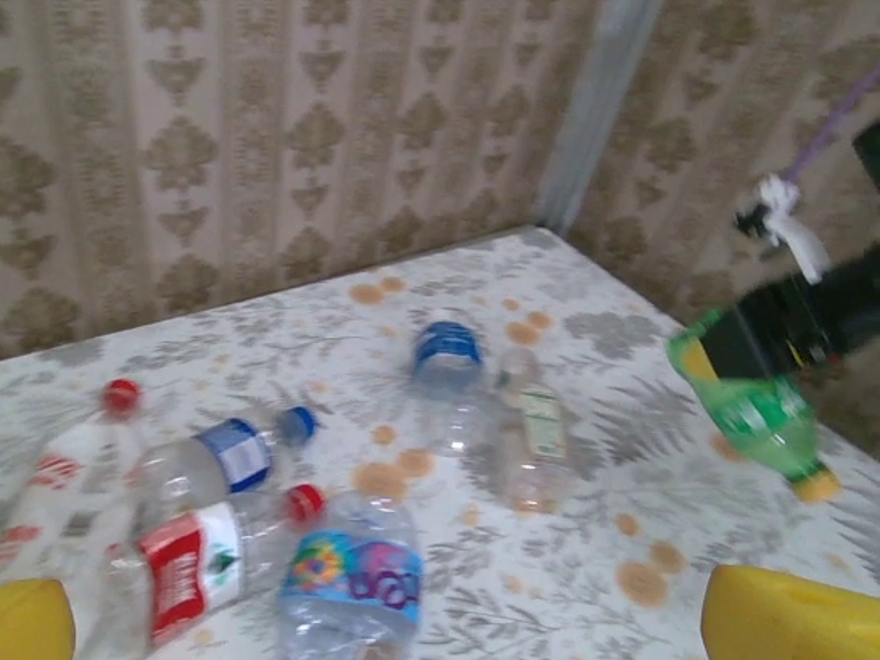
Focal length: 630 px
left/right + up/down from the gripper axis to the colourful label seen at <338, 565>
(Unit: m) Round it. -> 0.02 m left, then 0.22 m down.
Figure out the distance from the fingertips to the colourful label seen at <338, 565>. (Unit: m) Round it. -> Approximately 0.32 m.
